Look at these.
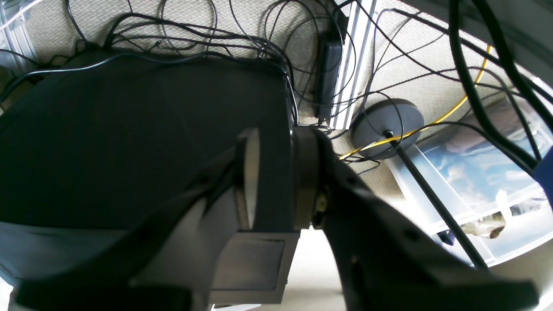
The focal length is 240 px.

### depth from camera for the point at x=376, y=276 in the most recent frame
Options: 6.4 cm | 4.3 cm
6.4 cm

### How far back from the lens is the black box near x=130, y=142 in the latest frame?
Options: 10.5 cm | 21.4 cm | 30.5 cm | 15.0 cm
30.5 cm

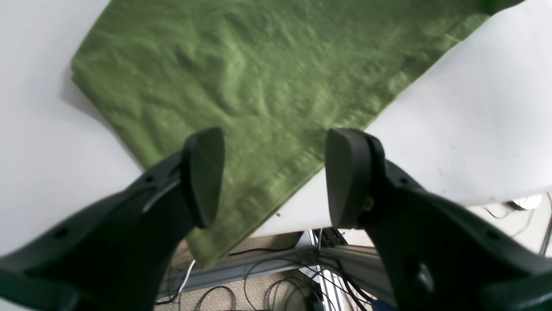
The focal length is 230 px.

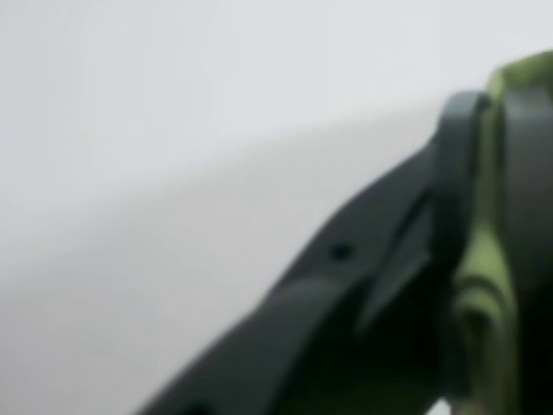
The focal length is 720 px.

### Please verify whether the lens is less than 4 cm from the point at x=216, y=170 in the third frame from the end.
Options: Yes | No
No

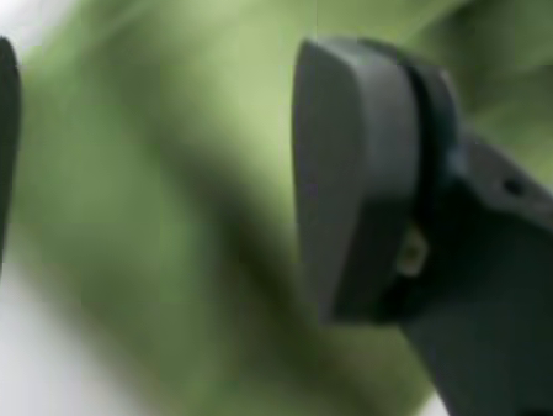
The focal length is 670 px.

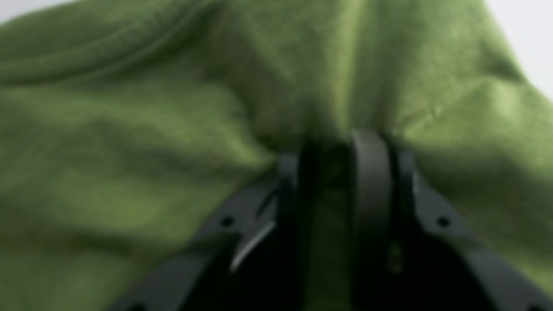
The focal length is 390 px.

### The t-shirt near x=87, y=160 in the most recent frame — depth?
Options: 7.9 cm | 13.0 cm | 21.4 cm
13.0 cm

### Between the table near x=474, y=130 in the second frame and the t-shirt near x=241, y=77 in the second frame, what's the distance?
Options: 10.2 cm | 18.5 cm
18.5 cm

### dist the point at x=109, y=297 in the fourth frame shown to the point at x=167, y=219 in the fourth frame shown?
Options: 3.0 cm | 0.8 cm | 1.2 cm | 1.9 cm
3.0 cm

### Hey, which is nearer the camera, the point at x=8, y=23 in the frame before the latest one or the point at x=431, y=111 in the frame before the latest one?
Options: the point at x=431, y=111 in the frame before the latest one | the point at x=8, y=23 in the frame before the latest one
the point at x=431, y=111 in the frame before the latest one

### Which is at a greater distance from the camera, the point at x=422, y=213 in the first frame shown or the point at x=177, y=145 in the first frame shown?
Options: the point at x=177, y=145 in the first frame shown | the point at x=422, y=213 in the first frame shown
the point at x=422, y=213 in the first frame shown

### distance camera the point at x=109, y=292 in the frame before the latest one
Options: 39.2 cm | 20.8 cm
20.8 cm

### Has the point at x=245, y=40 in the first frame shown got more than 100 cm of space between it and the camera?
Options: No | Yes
No

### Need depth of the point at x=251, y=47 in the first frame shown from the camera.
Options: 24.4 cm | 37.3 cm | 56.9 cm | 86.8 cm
56.9 cm

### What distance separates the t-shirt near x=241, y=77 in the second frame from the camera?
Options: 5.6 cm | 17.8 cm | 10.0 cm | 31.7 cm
17.8 cm

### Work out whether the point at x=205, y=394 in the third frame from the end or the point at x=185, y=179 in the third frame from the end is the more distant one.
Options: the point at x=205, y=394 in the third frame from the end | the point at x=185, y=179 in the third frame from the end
the point at x=185, y=179 in the third frame from the end

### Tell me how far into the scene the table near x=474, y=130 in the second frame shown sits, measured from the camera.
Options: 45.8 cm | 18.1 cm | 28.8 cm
18.1 cm

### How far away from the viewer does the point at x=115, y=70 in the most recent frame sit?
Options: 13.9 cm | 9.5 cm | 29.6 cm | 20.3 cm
13.9 cm

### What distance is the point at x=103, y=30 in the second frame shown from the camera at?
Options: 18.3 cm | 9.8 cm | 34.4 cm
18.3 cm

